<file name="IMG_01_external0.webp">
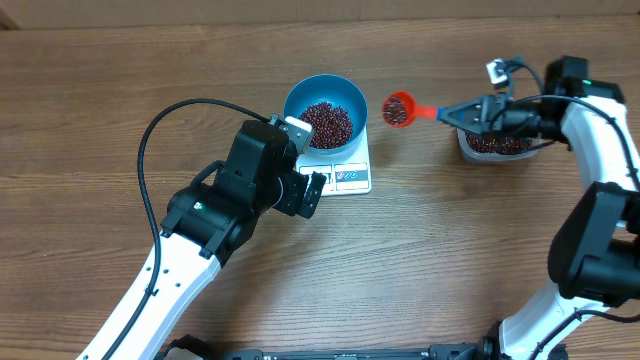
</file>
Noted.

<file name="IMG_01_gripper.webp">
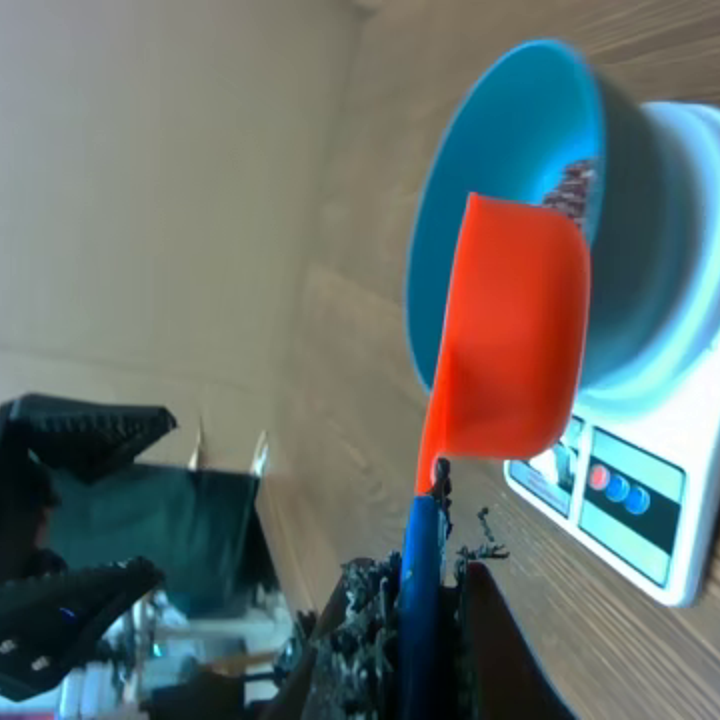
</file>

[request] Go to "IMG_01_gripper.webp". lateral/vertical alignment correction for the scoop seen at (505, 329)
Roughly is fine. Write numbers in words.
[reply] Right by one centimetre; up by two centimetres.
